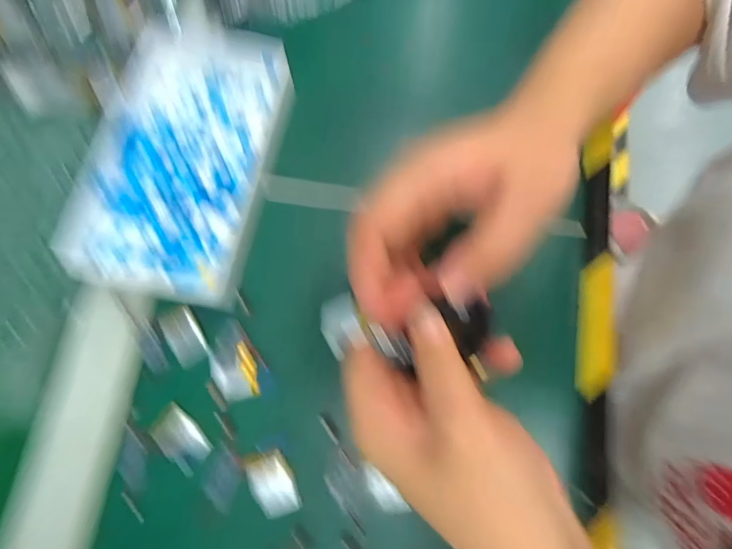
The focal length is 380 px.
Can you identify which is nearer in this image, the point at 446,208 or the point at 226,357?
the point at 446,208

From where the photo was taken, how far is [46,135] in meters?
0.286

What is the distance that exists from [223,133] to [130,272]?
117 millimetres

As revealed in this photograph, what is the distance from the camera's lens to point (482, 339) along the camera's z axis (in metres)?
0.188

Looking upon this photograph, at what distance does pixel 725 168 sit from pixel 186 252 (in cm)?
33.7

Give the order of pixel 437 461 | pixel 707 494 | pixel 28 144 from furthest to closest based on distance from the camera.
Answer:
pixel 28 144 > pixel 707 494 > pixel 437 461

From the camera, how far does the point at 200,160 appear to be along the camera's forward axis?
0.268m

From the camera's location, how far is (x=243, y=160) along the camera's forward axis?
26.7 cm

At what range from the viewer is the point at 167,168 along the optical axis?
264 millimetres

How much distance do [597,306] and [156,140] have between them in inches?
12.65

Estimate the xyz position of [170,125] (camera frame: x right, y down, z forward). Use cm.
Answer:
(-14.2, -10.8, 27.2)

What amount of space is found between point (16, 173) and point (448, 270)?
337mm

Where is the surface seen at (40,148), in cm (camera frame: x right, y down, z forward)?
(-25.0, -9.7, 28.8)

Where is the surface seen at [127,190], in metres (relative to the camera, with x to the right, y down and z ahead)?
(-0.164, -0.058, 0.259)

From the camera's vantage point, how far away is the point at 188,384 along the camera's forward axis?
233 mm

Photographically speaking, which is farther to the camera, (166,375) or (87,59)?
(87,59)

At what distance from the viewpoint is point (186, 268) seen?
0.246 metres

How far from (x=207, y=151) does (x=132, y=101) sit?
64 millimetres

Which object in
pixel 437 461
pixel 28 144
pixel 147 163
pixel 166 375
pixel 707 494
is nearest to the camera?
pixel 437 461

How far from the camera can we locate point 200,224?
256 millimetres

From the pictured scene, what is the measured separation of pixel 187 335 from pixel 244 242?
2.74 inches

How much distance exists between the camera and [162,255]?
0.815ft
